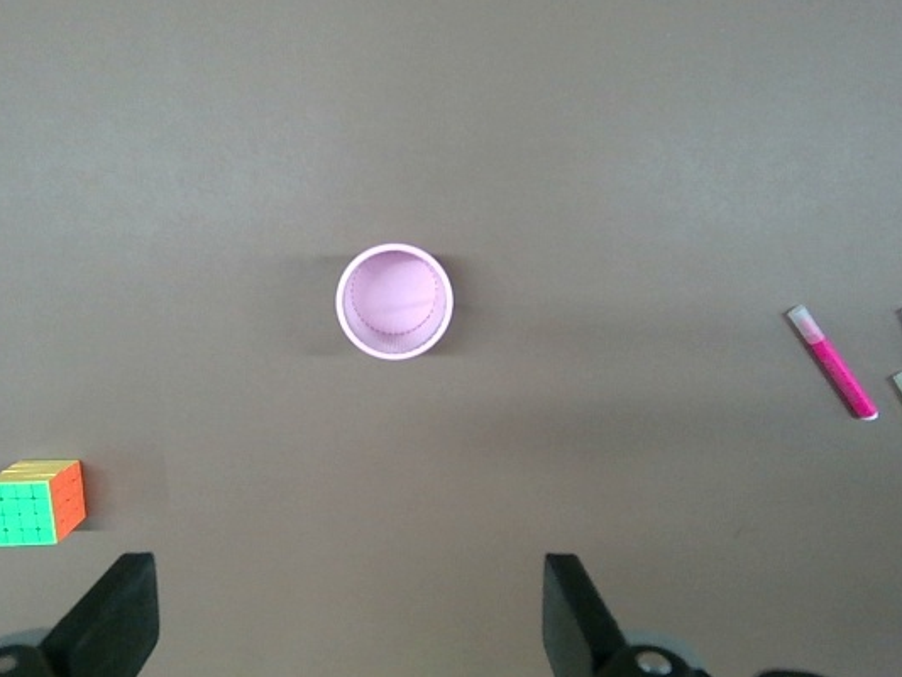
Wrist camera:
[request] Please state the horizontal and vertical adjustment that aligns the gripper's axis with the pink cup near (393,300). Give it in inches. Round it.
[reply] Right 0 inches, up 3 inches
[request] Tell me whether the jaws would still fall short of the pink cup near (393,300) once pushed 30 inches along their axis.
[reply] No
